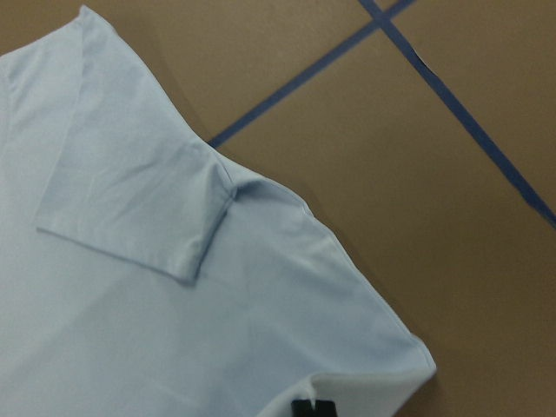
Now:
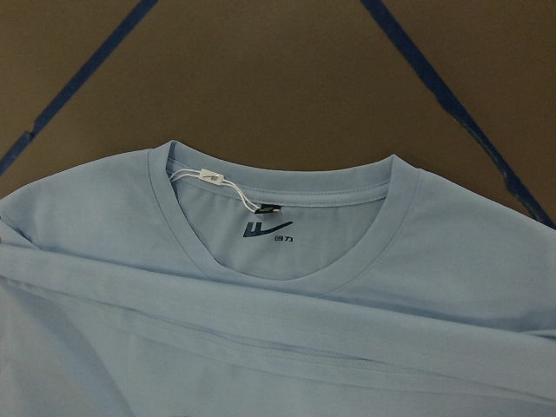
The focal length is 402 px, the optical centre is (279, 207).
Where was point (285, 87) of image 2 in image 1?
[385, 175]
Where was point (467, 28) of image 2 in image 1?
[543, 142]
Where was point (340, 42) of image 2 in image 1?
[436, 144]
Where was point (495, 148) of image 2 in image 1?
out of view
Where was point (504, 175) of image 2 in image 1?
out of view
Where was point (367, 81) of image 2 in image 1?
[459, 176]
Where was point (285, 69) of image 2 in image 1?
[386, 161]
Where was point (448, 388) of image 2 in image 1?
out of view
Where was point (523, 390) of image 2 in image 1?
out of view
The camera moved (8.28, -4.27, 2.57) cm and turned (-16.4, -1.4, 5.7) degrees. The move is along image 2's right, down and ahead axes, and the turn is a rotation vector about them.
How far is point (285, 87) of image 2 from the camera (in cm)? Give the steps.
Same point in image 1: (385, 175)
Lens distortion: small
Without the rotation = (385, 175) rotated by (16.4, 1.4, -5.7) degrees = (394, 40)
Parallax in x = 394 - 285 = 109 px
Pixels from centre = 394 - 279 = 115 px
Depth = (focal length * move right - pixels from centre * move ahead) / parallax = (402 * 8.28 - 115 * 2.57) / 109 = (3328.56 - 295.55) / 109 = 3033.01 / 109 = 27.8 cm
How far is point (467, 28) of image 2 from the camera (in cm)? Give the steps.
Same point in image 1: (543, 142)
Lens distortion: small
Without the rotation = (543, 142) rotated by (16.4, 1.4, -5.7) degrees = (572, -19)
Parallax in x = 572 - 467 = 105 px
Pixels from centre = 572 - 279 = 293 px
Depth = (focal length * move right - pixels from centre * move ahead) / parallax = (402 * 8.28 - 293 * 2.57) / 105 = (3328.56 - 753.01) / 105 = 2575.55 / 105 = 24.5 cm
